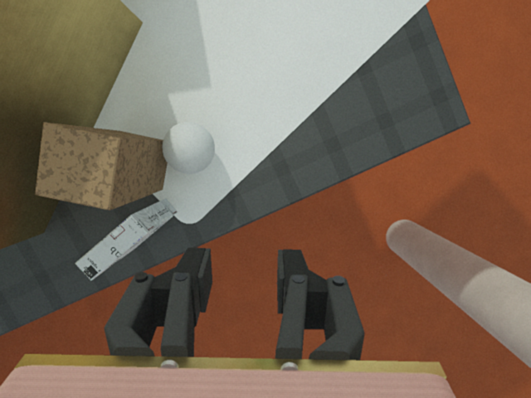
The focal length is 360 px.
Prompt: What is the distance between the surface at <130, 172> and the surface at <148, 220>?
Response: ~4 centimetres

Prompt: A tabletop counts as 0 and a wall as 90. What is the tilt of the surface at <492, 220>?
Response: ~0 degrees

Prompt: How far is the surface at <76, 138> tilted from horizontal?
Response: ~0 degrees

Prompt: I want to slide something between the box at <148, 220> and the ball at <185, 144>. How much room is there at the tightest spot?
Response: ~3 centimetres

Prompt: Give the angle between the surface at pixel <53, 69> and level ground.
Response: ~90 degrees

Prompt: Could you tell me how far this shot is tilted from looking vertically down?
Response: ~8 degrees

